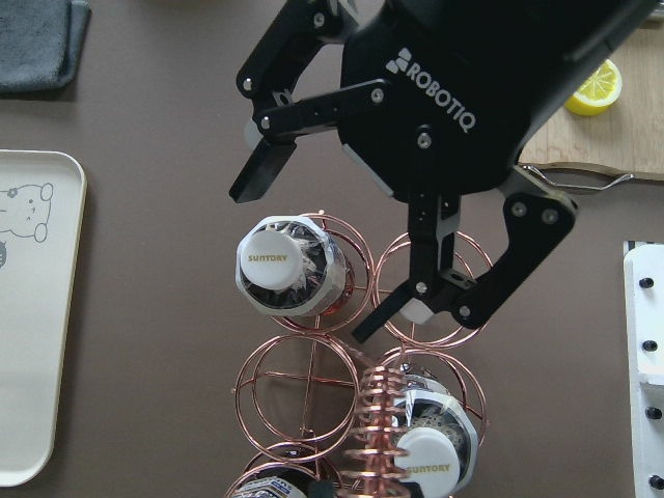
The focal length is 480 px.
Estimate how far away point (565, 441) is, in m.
0.445
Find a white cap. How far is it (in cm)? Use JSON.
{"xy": [271, 256], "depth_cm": 25.0}
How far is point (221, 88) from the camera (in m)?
0.504
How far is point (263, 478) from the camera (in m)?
0.331
